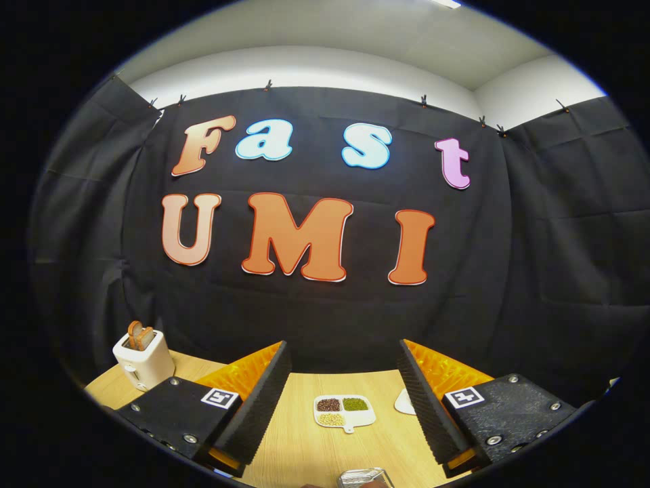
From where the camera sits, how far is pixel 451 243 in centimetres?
73.9

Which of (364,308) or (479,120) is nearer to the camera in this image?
(364,308)

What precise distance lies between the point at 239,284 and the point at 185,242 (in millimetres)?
290

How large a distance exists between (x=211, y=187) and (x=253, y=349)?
0.712m

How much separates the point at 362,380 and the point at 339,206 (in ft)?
2.218

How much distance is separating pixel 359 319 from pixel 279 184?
0.607m

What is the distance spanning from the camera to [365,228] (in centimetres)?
73.6

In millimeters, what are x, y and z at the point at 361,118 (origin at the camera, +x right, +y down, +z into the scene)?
(132, -577, 749)

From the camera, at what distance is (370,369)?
0.726m

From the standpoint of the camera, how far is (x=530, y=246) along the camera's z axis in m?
0.645

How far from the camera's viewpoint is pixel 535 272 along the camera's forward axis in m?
0.603

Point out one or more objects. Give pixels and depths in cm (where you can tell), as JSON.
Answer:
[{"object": "small white divided dish", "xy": [344, 413], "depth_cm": 39.7}, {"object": "white toaster", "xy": [143, 360]}]

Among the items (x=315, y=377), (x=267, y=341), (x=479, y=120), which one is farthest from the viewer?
(x=479, y=120)

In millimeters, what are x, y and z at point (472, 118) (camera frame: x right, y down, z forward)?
(776, -816, 825)

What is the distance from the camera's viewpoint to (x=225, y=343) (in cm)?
72.6

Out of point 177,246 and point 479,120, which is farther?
point 479,120

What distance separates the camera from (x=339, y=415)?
1.275 feet

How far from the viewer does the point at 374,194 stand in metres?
0.738
